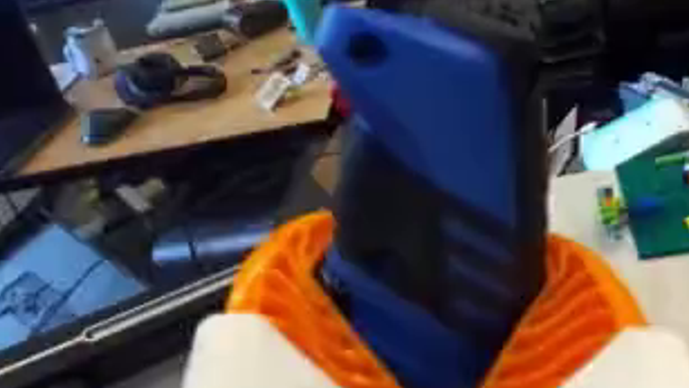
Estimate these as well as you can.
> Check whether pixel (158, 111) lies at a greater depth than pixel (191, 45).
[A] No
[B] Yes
A
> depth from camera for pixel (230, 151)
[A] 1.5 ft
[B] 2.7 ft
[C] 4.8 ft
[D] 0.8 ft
C
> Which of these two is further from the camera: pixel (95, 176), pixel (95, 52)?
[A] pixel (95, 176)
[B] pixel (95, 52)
B
